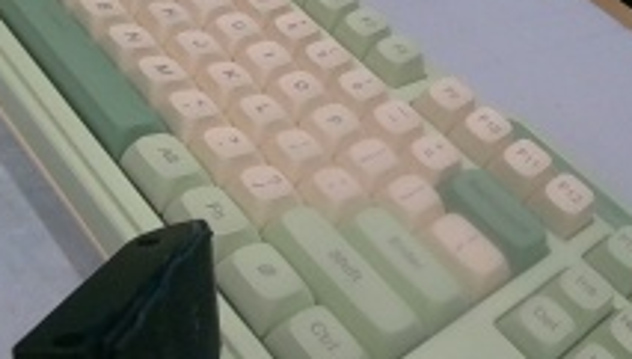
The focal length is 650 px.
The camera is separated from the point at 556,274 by 7.4 in.
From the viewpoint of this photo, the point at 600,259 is 7.6 in away.
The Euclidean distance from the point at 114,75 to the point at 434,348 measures 5.0 in.
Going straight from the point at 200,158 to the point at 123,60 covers 1.9 in.
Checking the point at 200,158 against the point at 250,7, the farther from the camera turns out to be the point at 250,7.
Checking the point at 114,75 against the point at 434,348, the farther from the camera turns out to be the point at 114,75.
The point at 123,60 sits 8.6 in from the camera.
